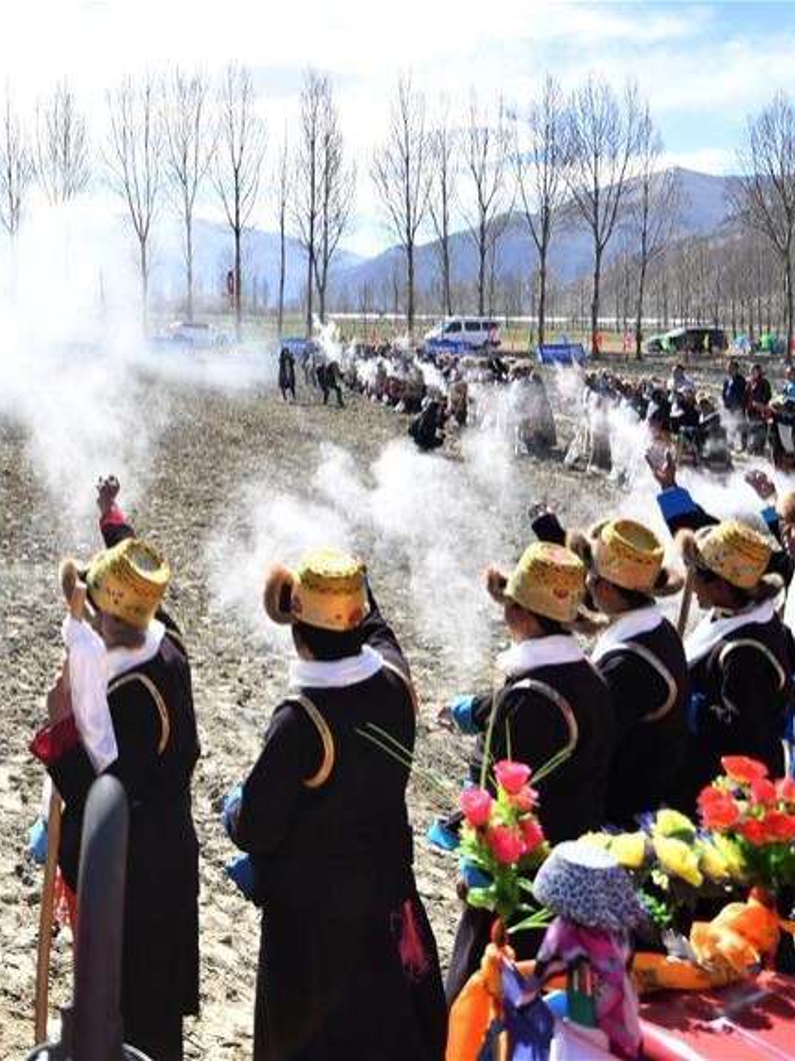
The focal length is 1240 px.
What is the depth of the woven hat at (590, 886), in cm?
269.1
